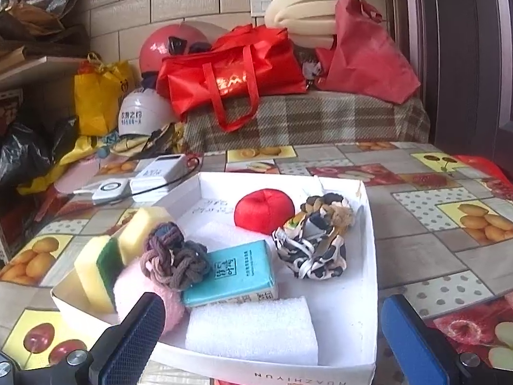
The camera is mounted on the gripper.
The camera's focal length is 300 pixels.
In a pixel editor, which arrow, right or left, would you hold to drag a marker placed on the teal tissue pack over to the beige scrunchie at (328, 206)?
Answer:
Right
Consider two claims. First: the beige scrunchie at (328, 206) is farther from the lens than the white foam block at (253, 330). Second: the white foam block at (253, 330) is farther from the lens than the beige scrunchie at (328, 206). Which one is correct, the first claim or the second claim?
Answer:
The first claim
Which piece, left or right, would the teal tissue pack land in if the picture were sliced top to bottom at a point between the teal tissue pack and the black-and-white scrunchie at (310, 250)?
Answer:
Left
Sweeping your gaze down the frame from its upper edge, which would you notice first, the teal tissue pack or the beige scrunchie at (328, 206)?
Answer:
The beige scrunchie
